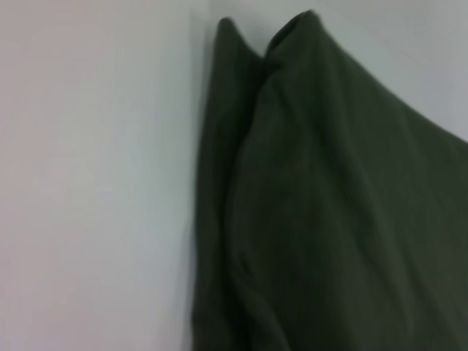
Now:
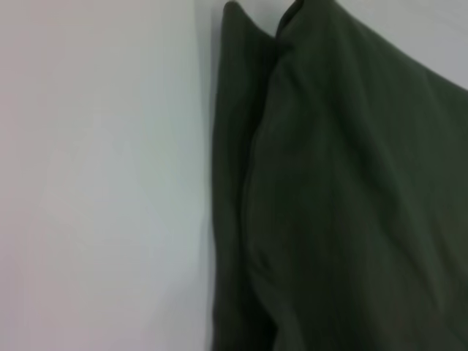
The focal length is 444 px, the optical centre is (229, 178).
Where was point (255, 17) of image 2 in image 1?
[246, 35]
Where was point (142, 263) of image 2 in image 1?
[123, 261]
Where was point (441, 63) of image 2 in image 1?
[414, 99]
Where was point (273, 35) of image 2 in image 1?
[262, 55]
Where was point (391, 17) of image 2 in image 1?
[371, 52]
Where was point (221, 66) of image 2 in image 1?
[212, 76]
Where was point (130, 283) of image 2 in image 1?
[109, 279]
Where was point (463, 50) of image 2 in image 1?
[434, 90]
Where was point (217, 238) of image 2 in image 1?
[199, 242]
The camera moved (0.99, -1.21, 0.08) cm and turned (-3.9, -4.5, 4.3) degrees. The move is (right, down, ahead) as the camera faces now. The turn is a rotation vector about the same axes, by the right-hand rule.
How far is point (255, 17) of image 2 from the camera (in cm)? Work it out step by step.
Match in image 1: (246, 35)
Lens distortion: small
With the camera's turn undone = (246, 35) rotated by (3.9, 4.5, -4.3) degrees = (270, -2)
Disparity in y = -2 - 17 = -19 px
Pixels from centre = -2 - 178 = -180 px
Depth = (focal length * move down - pixels from centre * move ahead) / disparity = (444 * (-1.21) - (-180) * 0.08) / (-19) = (-537.24 - (-14.4)) / (-19) = -522.84 / (-19) = 27.5 cm
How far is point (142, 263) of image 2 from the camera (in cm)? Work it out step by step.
Match in image 1: (123, 261)
Lens distortion: small
With the camera's turn undone = (123, 261) rotated by (3.9, 4.5, -4.3) degrees = (165, 235)
Disparity in y = 235 - 263 = -28 px
Pixels from centre = 235 - 178 = 57 px
Depth = (focal length * move down - pixels from centre * move ahead) / disparity = (444 * (-1.21) - 57 * 0.08) / (-28) = (-537.24 - 4.56) / (-28) = -541.8 / (-28) = 19.3 cm
